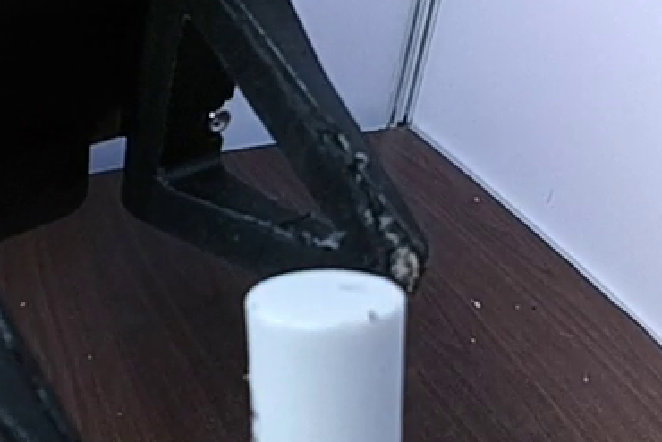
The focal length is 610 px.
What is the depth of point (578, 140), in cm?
69.6
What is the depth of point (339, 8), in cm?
81.1
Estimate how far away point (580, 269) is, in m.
0.703
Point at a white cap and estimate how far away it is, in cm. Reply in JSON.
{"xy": [324, 326], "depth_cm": 5.3}
